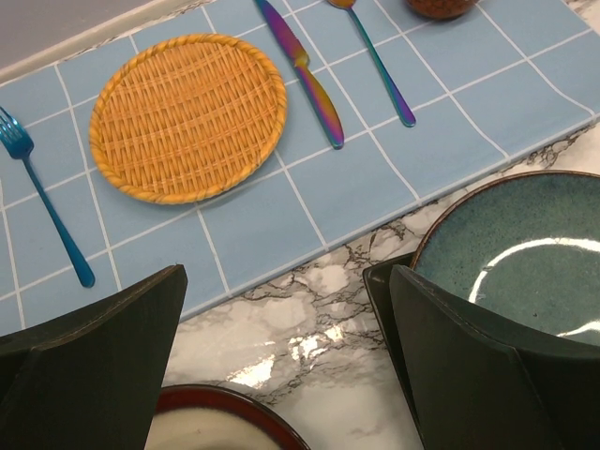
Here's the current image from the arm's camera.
1. Would a gripper entering from the right border of the photo reach the blue fork at x=15, y=138 sooner than one entering from the left border?
a) yes b) no
b) no
2. Is the claim 'the spoon at x=403, y=110 is not on the right side of the photo' correct?
a) yes b) no
b) no
3. Would a block dropped immediately to the image-right of the knife at x=322, y=103 crowd the space between the knife at x=322, y=103 and the blue fork at x=15, y=138?
a) no b) yes
a) no
